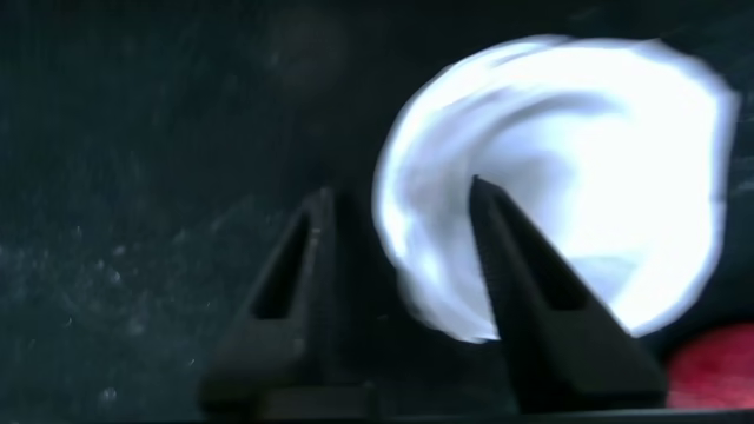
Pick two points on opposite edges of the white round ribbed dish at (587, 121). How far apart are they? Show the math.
Physical size: about 13.4 cm
Opposite edges: (374, 189), (723, 189)
Apparent size = 723 - 374 = 349 px
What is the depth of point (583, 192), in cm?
13.0
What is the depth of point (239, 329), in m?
0.074
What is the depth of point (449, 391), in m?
0.169
